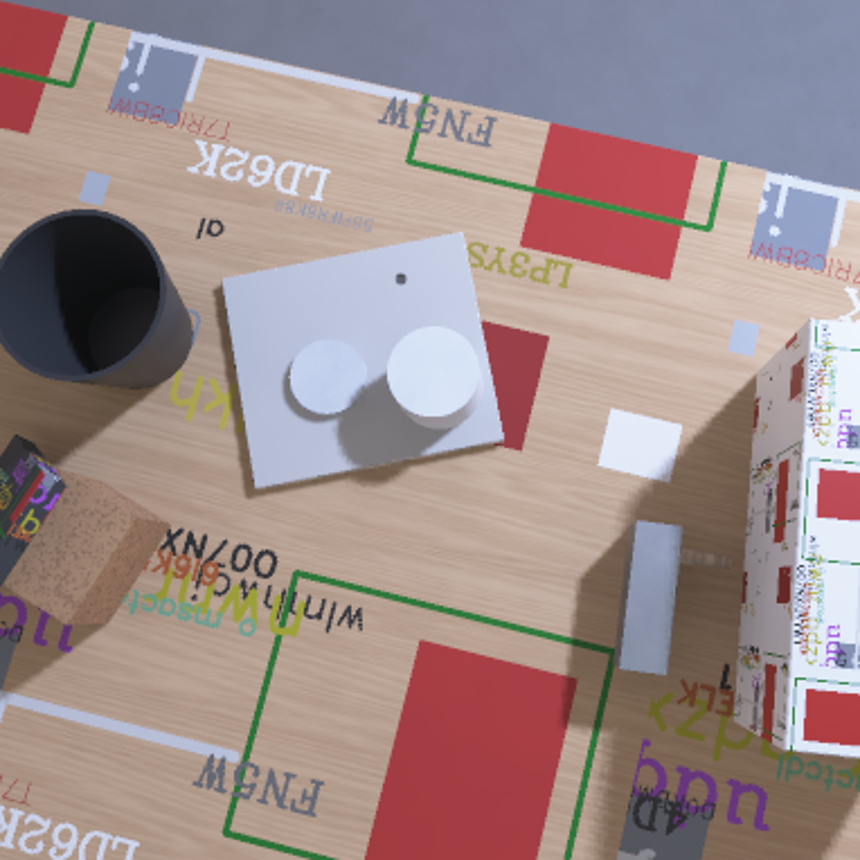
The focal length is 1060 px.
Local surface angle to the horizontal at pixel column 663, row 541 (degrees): 0°
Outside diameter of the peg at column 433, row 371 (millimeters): 49 millimetres
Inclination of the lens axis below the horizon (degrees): 79°
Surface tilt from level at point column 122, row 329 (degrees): 0°
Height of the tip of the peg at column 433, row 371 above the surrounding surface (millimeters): 39 millimetres
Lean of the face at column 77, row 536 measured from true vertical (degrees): 90°
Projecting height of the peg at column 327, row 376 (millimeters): 6 millimetres
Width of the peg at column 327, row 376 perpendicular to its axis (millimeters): 42 millimetres
